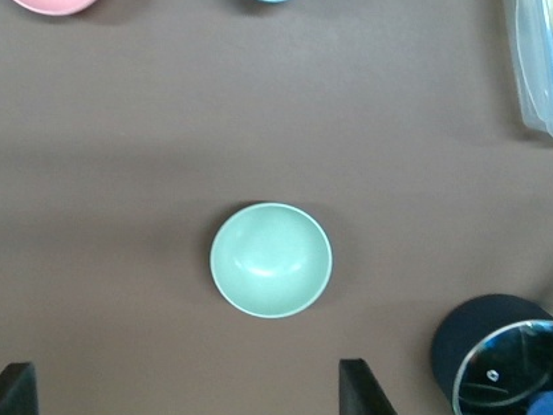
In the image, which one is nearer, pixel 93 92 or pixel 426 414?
pixel 93 92

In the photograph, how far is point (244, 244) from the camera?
613 millimetres

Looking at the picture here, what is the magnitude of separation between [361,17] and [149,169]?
29.6 centimetres

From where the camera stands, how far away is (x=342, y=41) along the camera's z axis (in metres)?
0.574

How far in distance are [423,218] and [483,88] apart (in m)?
0.162

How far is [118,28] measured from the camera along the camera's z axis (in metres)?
0.554

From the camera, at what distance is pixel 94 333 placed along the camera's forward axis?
64.0 cm

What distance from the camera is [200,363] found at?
658 mm

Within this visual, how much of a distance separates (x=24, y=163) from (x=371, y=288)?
44.6cm

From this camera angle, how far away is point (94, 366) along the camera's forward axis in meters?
0.650

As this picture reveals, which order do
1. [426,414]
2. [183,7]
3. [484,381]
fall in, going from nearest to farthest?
[183,7] < [484,381] < [426,414]

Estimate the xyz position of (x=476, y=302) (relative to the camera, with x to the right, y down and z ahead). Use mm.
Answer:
(238, 114, 649)

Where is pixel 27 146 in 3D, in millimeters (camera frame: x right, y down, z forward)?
(-295, -72, 578)

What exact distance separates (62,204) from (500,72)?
529 millimetres

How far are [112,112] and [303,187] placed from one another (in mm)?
240

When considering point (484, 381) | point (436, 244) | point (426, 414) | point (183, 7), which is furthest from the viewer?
point (426, 414)

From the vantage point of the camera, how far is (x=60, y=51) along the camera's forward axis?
1.820 ft

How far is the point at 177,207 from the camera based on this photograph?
60.8 cm

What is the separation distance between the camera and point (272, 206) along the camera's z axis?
1.948ft

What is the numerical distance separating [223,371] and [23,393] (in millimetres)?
549

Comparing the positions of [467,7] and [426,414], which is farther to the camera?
[426,414]

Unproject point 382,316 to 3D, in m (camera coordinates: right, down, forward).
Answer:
(0.129, 0.133, 0.657)

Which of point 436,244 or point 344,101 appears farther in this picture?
point 436,244
